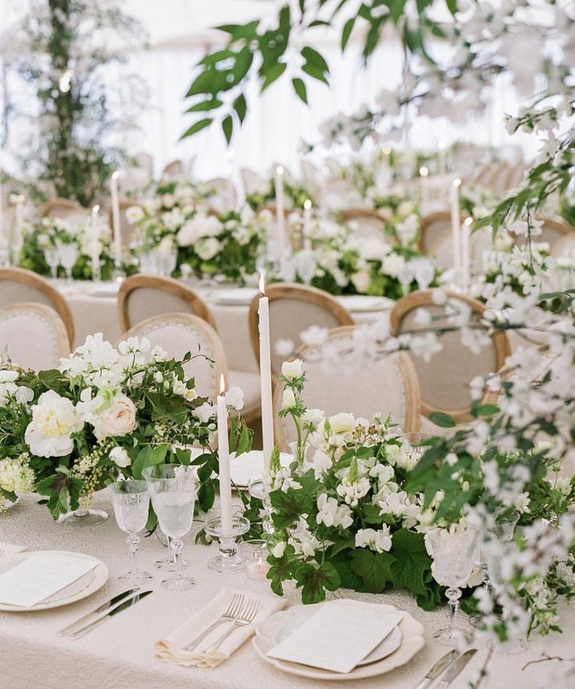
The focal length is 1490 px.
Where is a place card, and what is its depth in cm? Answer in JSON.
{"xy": [337, 637], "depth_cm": 231.3}
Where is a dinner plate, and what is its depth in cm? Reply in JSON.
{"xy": [358, 672], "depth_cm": 221.6}
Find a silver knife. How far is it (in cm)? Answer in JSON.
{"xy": [108, 615], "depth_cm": 245.1}
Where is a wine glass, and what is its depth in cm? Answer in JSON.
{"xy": [173, 512], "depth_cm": 249.2}
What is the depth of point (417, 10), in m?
1.549
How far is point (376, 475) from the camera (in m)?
2.525
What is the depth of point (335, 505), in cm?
247.1
